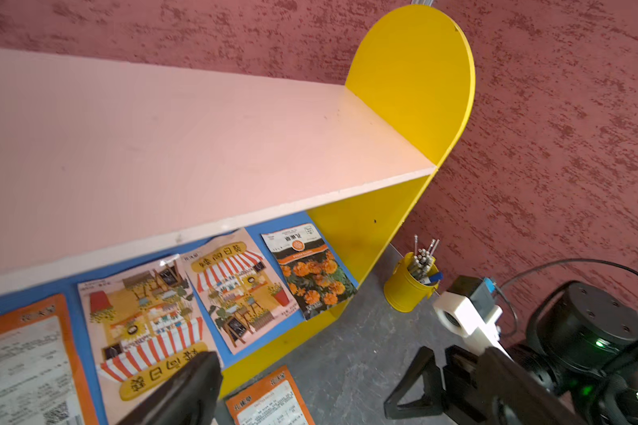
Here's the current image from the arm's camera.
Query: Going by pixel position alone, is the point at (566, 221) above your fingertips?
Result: Yes
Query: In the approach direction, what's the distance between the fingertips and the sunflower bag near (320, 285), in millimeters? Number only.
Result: 303
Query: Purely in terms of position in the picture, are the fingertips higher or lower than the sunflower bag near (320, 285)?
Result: Lower
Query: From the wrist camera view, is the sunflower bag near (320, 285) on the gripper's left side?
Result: Yes
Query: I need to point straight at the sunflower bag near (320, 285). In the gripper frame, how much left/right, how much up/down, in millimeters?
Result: left by 48, then down by 236
